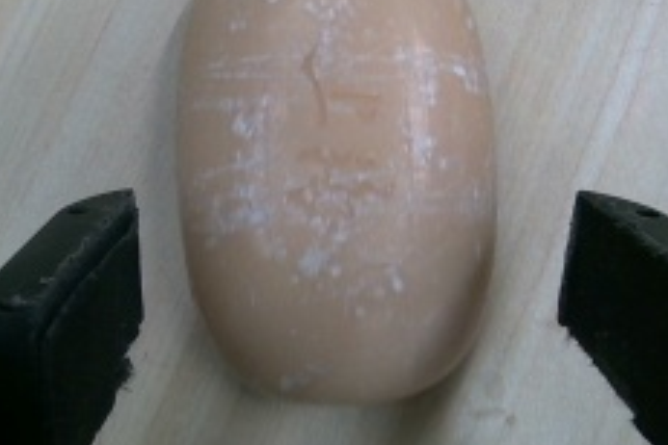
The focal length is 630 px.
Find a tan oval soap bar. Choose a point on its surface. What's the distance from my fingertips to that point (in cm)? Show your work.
Where the fingertips would meet: at (351, 232), depth ≈ 11.4 cm
Tan oval soap bar: at (336, 119), depth ≈ 10.6 cm
Ahead = object depth − fingertip depth = 10.6 − 11.4 = -0.8 cm
Right of the fingertips ≈ -0.3 cm
Down from the fingertips ≈ -1.9 cm
Total distance = √(ahead² + right² + down²) = √((-0.8)² + (-0.3)² + (-1.9)²) = 2.1 cm
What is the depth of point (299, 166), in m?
0.10
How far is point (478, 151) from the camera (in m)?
0.11
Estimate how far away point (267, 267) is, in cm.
10.5
